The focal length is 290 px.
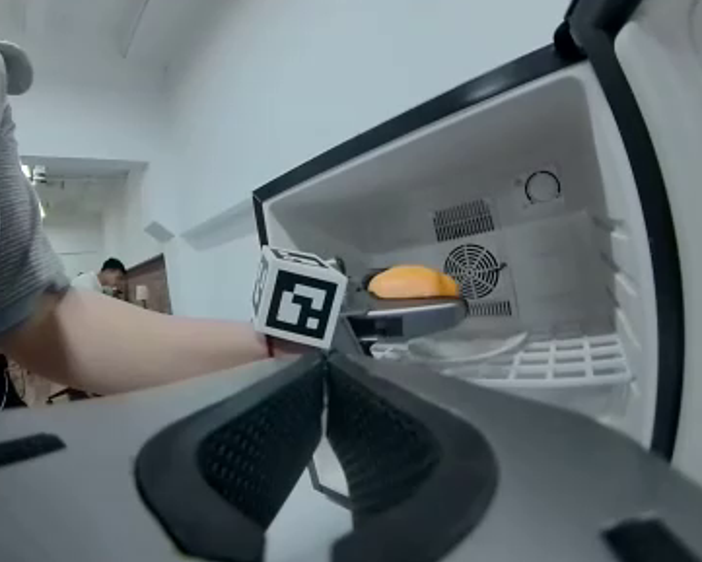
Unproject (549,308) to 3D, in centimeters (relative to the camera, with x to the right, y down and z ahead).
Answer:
(27.0, 4.6, 37.5)

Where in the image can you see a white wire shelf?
(549,356)

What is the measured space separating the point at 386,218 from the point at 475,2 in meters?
0.737

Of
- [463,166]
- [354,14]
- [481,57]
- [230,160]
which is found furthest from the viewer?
[230,160]

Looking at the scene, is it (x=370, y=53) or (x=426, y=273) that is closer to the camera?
(x=426, y=273)

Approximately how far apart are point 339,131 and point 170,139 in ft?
6.034

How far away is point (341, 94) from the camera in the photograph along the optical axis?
0.945 m

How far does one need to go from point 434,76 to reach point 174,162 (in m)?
2.099

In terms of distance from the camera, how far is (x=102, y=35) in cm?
144.5

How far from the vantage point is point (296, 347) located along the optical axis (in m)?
0.264

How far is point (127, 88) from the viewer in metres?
1.705

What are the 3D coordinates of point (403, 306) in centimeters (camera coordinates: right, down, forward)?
(4.6, 2.3, 26.3)

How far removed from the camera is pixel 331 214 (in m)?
0.439

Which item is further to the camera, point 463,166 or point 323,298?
point 463,166

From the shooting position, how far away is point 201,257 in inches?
81.66

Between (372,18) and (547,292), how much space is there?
1.033 m

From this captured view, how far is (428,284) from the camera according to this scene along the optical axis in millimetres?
284

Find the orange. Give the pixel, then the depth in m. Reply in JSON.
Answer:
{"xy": [411, 282], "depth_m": 0.289}

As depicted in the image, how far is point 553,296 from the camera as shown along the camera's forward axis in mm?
368
